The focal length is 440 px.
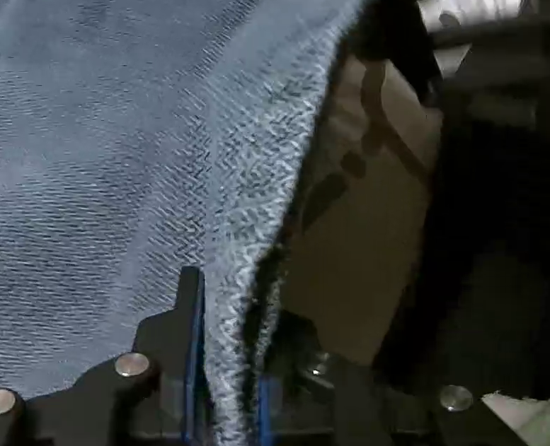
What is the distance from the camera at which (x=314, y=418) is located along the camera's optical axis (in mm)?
74

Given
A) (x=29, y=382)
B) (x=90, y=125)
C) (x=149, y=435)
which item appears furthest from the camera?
(x=90, y=125)

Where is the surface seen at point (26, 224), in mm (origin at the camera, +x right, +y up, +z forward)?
(-99, -3, 153)

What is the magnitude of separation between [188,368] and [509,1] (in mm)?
340

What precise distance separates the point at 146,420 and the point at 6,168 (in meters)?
0.148

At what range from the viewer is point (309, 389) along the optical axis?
7.9 cm

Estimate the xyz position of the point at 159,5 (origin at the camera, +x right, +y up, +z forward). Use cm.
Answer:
(-5.8, 11.2, 19.6)

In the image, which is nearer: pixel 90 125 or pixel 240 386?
pixel 240 386

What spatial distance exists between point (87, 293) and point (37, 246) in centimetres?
2.9

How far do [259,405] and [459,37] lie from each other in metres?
0.113

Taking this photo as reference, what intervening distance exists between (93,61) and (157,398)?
169mm

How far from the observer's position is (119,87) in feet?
0.581

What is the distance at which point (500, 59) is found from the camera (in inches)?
4.42

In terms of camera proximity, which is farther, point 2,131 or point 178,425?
point 2,131

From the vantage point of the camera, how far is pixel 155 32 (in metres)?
0.191

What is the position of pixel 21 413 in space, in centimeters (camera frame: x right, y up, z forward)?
(-4.2, -3.5, 6.1)

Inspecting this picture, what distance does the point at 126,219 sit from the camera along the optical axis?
15.5 centimetres

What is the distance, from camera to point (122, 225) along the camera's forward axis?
0.508ft

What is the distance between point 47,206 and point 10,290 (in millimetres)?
37

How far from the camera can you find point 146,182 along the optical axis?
6.28 inches

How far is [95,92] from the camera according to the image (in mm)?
177

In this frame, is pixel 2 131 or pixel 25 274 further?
pixel 2 131

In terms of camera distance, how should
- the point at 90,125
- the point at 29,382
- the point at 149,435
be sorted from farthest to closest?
the point at 90,125 → the point at 29,382 → the point at 149,435
